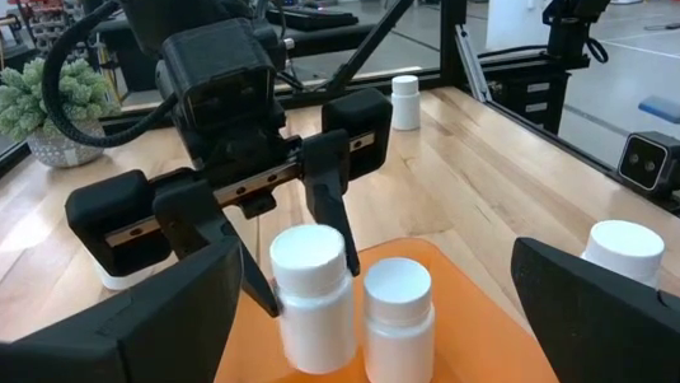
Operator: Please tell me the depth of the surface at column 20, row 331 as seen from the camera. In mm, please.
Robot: 313 mm.
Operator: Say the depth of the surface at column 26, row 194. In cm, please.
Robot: 52.0 cm.
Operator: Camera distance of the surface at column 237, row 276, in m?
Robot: 0.102 m.
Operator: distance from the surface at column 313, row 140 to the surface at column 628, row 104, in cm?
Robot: 247.0 cm.
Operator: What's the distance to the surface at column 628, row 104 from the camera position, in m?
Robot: 2.122 m.
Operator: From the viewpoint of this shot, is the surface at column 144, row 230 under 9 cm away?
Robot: No.
